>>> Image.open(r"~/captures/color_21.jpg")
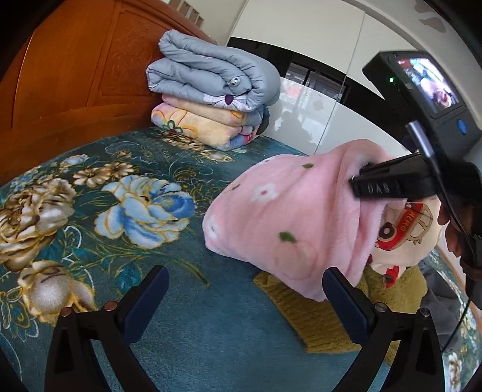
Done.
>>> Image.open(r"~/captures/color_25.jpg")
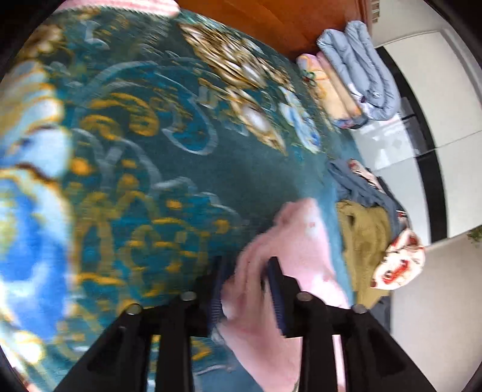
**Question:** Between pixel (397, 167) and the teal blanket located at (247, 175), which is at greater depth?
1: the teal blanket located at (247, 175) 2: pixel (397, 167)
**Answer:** 2

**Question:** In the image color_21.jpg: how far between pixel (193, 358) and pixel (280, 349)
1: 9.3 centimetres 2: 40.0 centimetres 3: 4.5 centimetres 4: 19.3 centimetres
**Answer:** 1

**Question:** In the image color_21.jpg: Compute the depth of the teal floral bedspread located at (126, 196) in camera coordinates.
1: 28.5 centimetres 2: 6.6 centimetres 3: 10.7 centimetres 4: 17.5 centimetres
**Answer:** 1

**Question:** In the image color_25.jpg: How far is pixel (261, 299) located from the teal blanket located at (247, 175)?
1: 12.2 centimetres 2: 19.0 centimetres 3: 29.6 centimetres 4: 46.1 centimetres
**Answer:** 1

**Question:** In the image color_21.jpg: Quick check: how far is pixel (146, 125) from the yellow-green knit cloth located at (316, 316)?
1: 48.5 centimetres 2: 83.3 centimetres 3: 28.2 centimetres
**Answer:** 2

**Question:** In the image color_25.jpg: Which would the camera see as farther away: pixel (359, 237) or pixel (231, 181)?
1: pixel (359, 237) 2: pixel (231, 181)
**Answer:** 1

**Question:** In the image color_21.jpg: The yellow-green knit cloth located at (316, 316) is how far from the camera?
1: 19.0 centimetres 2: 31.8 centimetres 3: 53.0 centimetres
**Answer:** 1

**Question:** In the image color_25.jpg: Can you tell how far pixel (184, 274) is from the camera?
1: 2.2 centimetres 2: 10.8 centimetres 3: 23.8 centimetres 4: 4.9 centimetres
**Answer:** 2

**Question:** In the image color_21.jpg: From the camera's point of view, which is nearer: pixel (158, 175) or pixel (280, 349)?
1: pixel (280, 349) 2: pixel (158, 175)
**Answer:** 1

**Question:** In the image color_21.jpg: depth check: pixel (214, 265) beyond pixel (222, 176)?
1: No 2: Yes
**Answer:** 1

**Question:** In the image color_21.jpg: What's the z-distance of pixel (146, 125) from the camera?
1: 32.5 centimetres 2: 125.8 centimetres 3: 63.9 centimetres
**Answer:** 3

